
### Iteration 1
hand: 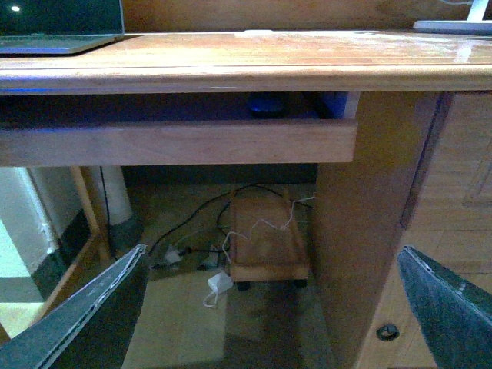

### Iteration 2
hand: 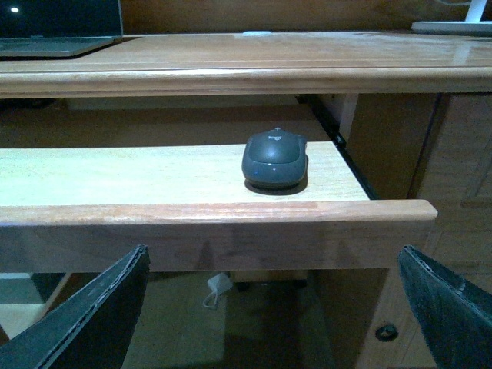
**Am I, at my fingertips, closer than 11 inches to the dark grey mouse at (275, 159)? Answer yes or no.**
Yes

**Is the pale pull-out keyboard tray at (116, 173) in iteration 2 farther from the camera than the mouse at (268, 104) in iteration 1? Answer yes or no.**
No

